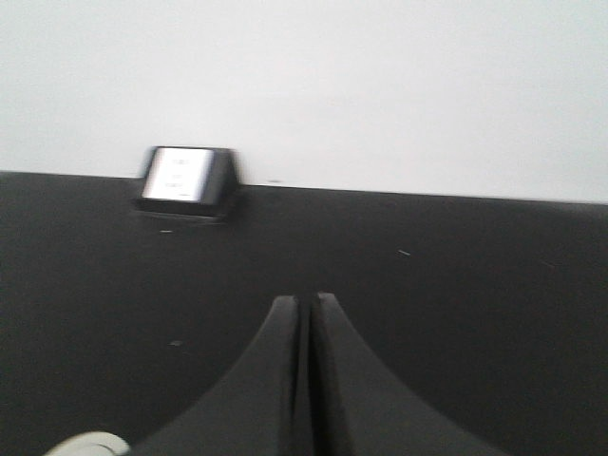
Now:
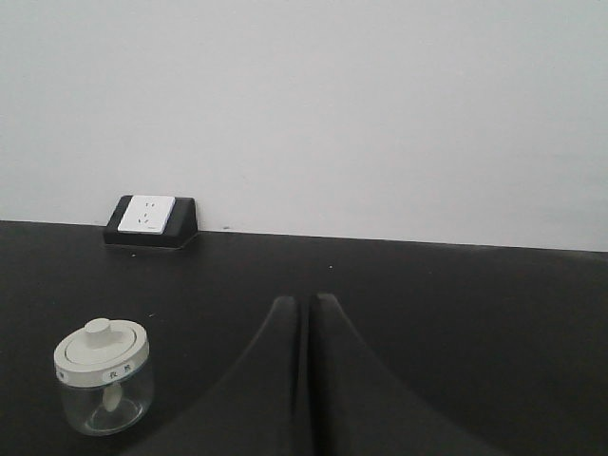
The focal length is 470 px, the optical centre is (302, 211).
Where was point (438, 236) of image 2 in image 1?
[559, 194]
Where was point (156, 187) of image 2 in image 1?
[191, 137]
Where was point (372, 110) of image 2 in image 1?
[471, 24]
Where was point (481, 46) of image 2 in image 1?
out of view
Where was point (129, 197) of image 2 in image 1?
[162, 149]
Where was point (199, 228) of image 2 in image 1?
[241, 182]
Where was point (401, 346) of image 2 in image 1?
[503, 422]
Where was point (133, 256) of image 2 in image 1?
[166, 231]
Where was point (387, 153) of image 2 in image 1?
[490, 86]
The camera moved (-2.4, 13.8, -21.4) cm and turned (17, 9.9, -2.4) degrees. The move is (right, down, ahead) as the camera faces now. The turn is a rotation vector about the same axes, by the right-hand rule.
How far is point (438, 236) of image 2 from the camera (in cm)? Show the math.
In image 1: (559, 194)
Lens distortion: small
Corrected for the turn = (559, 194) rotated by (-17, -9.9, 2.4) degrees = (466, 341)
Disparity in y = 341 − 236 = 105 px
Pixels from centre = 341 − 211 = 130 px
Depth = (focal length × move down − pixels from centre × move ahead) / disparity = (470 × 13.8 − 130 × (-21.4)) / 105 = (6486 − (-2782)) / 105 = 9268 / 105 = 88.3 cm
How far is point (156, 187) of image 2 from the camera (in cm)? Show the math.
In image 1: (191, 137)
Lens distortion: small
Corrected for the turn = (191, 137) rotated by (-17, -9.9, 2.4) degrees = (101, 271)
Disparity in y = 271 − 187 = 84 px
Pixels from centre = 271 − 211 = 60 px
Depth = (focal length × move down − pixels from centre × move ahead) / disparity = (470 × 13.8 − 60 × (-21.4)) / 84 = (6486 − (-1284)) / 84 = 7770 / 84 = 92.5 cm
